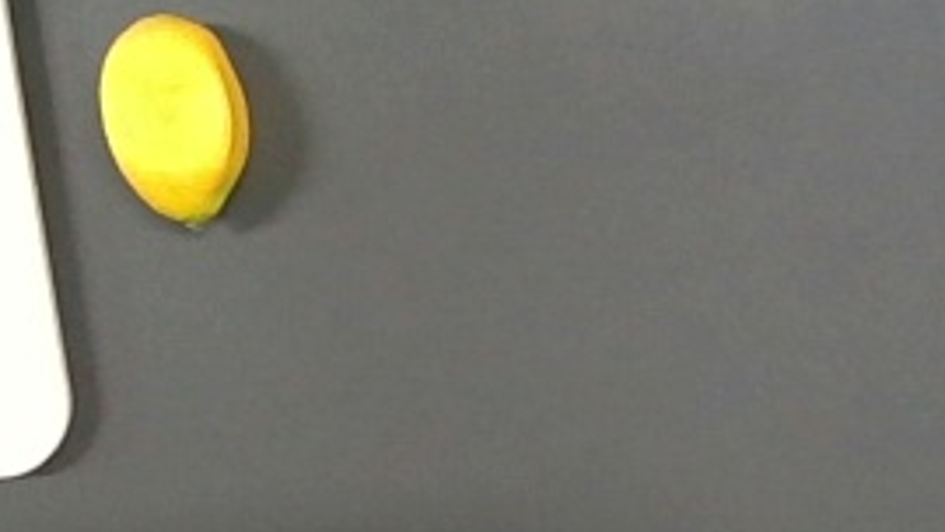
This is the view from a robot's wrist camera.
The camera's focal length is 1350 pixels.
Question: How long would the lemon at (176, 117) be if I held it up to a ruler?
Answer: Probably 8.2 cm.

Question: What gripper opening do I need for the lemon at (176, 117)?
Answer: Probably around 5.7 cm.

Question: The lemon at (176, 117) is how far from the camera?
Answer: That's 54.3 cm.

